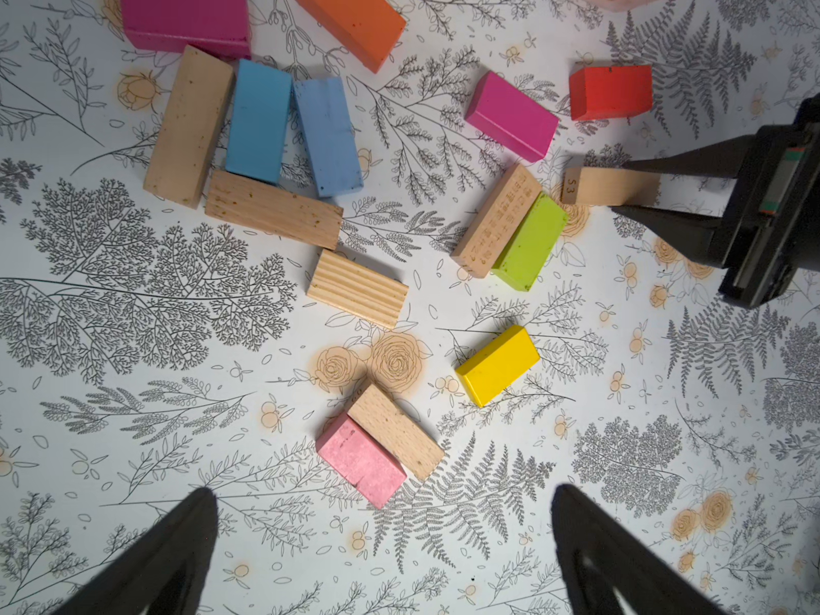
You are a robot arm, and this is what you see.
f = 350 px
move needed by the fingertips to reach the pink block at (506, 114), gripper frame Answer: right by 3.3 in, then up by 3.6 in, then forward by 7.7 in
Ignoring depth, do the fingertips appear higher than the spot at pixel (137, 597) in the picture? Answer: yes
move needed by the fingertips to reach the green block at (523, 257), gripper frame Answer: right by 4.0 in, then up by 0.3 in, then forward by 6.6 in
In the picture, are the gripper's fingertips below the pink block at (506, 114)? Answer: yes
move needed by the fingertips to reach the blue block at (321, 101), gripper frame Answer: left by 1.3 in, then up by 3.8 in, then forward by 6.5 in
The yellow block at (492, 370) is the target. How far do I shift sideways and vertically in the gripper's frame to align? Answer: right by 3.2 in, then down by 2.4 in
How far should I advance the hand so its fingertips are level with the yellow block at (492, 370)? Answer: 5.4 in
